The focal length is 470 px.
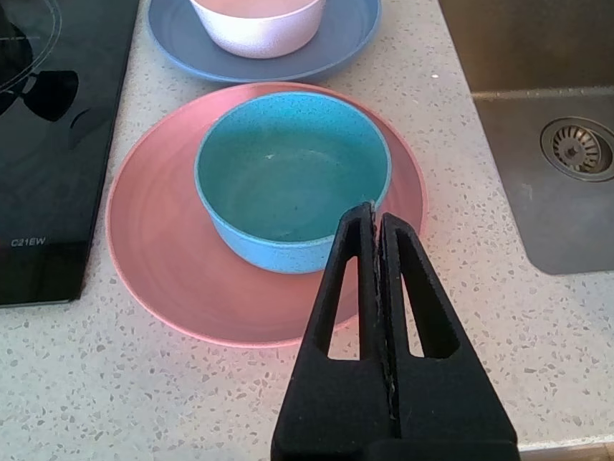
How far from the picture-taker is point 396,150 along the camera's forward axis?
310 millimetres

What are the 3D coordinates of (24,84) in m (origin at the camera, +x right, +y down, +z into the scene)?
(-0.233, -0.121, 0.395)

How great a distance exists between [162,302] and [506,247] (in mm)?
214

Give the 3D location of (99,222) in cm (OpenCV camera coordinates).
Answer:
(-14.1, -0.5, 32.2)

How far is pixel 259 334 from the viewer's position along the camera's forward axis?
0.26 meters

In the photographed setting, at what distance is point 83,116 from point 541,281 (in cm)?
35.5

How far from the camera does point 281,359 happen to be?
27.0 cm

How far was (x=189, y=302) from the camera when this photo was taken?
0.27 m

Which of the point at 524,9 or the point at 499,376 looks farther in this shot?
the point at 524,9

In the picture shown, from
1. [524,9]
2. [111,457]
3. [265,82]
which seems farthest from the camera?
[524,9]

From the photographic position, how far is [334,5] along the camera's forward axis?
410mm

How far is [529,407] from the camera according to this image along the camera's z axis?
0.25m

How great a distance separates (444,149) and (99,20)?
0.33 metres

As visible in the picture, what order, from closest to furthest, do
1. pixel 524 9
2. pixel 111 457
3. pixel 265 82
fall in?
pixel 111 457 → pixel 265 82 → pixel 524 9

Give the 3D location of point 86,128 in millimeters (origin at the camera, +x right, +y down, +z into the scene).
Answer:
(-168, -78, 364)

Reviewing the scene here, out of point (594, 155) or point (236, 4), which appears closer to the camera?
point (236, 4)

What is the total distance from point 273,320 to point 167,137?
0.15 metres

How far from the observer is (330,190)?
0.995 feet

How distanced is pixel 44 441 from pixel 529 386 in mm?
266

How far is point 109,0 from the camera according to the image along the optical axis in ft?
1.48

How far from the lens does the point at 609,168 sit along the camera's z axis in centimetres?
59.9

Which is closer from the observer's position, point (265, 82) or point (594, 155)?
point (265, 82)

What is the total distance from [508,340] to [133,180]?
252 millimetres
